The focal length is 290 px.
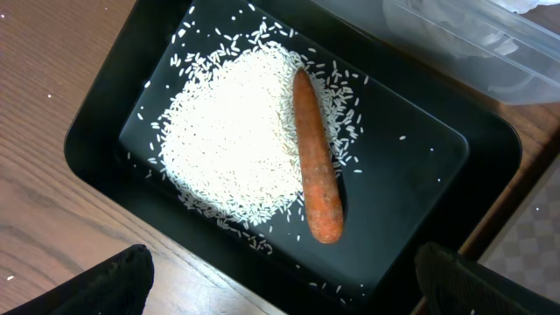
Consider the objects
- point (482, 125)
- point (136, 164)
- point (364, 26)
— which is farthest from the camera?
point (136, 164)

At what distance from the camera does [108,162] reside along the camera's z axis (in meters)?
0.234

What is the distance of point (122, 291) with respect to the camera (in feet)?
0.259

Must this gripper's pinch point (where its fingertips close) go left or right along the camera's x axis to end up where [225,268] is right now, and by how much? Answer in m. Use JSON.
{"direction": "left", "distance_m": 0.040}

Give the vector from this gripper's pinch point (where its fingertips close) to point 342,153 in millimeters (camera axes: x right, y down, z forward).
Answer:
(48, -37, 128)

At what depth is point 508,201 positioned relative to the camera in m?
0.218

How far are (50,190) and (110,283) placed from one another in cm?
24.1

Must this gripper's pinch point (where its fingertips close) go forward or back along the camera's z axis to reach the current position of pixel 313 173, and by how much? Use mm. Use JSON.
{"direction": "forward", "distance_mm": 107}

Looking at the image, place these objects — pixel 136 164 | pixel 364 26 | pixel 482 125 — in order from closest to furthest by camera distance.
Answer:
pixel 482 125, pixel 364 26, pixel 136 164

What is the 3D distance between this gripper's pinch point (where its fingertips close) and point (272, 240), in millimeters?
143

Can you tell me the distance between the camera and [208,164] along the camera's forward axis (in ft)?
0.763

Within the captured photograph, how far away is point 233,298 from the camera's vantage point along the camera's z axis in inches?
9.61

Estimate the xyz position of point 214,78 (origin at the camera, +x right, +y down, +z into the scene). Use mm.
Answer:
(-54, -64, 227)

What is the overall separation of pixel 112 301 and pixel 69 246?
235 mm

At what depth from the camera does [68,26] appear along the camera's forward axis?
23.9cm

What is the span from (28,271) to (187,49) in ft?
0.823

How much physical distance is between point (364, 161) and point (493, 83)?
0.351ft

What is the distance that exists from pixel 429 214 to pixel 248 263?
14.6cm

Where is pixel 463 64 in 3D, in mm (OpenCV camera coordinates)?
(127, -66, 198)

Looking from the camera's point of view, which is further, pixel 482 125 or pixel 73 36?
pixel 73 36

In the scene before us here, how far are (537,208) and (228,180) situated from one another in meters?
0.240

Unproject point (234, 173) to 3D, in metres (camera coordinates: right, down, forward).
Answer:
(-0.039, 0.013, 0.231)

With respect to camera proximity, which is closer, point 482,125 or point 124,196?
point 482,125

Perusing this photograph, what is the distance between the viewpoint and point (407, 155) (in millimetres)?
220

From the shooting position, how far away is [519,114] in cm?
21.3

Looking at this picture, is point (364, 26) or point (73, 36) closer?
point (364, 26)

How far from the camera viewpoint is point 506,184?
17.7 centimetres
